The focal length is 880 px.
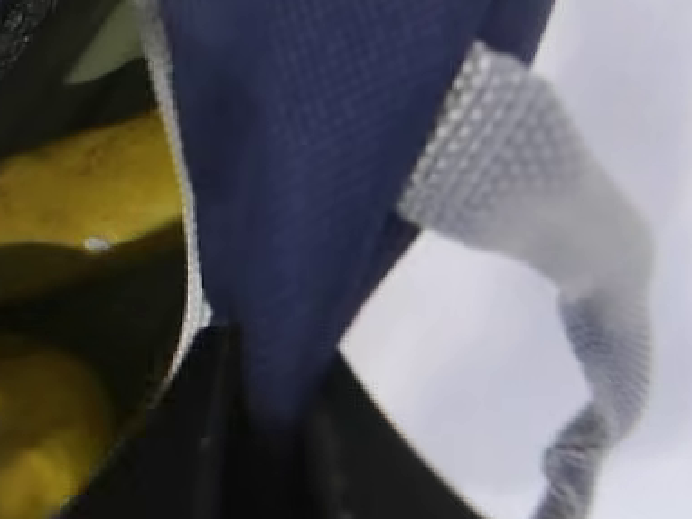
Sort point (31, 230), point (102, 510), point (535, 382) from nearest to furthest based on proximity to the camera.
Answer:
point (102, 510) → point (31, 230) → point (535, 382)

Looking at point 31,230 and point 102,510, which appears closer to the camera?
point 102,510

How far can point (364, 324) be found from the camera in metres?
0.306

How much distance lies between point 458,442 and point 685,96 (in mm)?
140

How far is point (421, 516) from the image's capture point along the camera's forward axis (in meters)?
0.078

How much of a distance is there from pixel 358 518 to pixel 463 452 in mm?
239

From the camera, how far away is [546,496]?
0.311 metres

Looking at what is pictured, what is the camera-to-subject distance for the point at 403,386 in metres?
0.307

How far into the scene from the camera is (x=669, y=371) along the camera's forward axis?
313 mm

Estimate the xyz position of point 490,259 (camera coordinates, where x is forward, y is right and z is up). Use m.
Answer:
(0.309, 0.049, 0.000)

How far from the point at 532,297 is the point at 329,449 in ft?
0.754

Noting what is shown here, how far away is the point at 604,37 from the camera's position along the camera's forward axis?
30.9 centimetres

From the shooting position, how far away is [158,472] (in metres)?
0.083

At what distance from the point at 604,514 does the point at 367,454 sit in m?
0.249

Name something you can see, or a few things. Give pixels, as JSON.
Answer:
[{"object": "yellow banana", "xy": [35, 217]}]

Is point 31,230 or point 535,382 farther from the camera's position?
point 535,382

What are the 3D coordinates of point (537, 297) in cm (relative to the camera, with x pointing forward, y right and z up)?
(31.0, 6.4, -1.3)

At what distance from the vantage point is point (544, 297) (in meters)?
0.310
